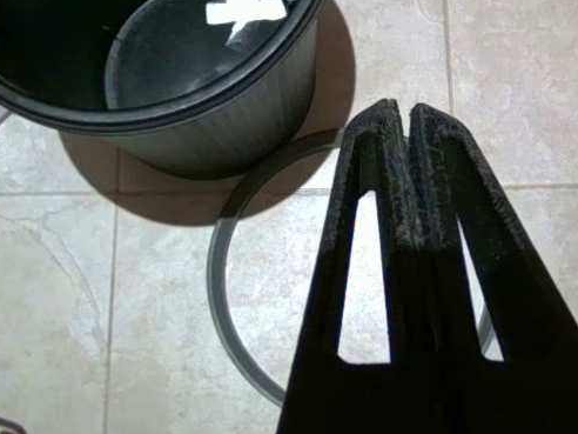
In this image, the depth of the spot at (186, 5) is roughly 70 centimeters.
Relative to the camera, the spot at (72, 199) sits at a depth of 70 centimeters.
Relative to the camera, the spot at (560, 20) sits at a depth of 68 centimeters.
The spot at (55, 351) has a depth from the camera of 68 centimeters.
The spot at (87, 105) lies at roughly 63 centimeters from the camera.
The depth of the spot at (148, 393) is 66 centimeters.
